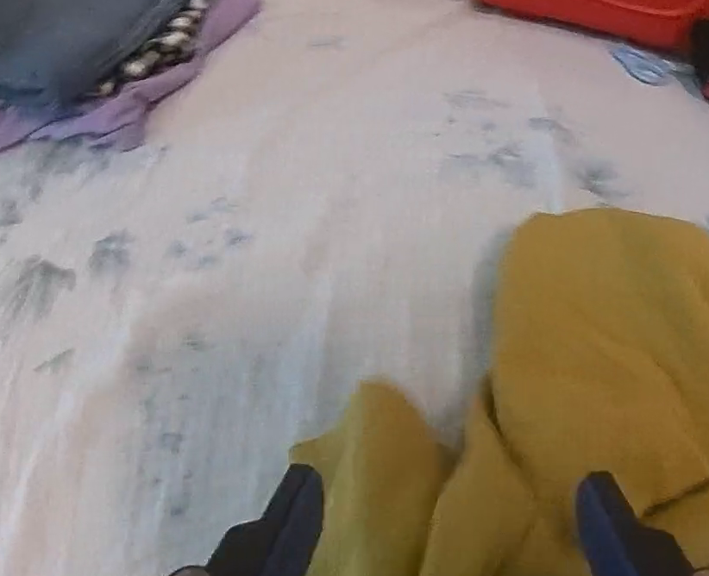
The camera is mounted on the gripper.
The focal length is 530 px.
the bed at (x=188, y=321) or the surface at (x=52, y=555) in front: the surface at (x=52, y=555)
the surface at (x=355, y=566) depth from viewpoint: 16.9 centimeters
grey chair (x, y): not in frame
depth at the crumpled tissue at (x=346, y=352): not in view
the crumpled mustard garment at (x=619, y=381) depth: 20.8 centimeters
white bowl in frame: no
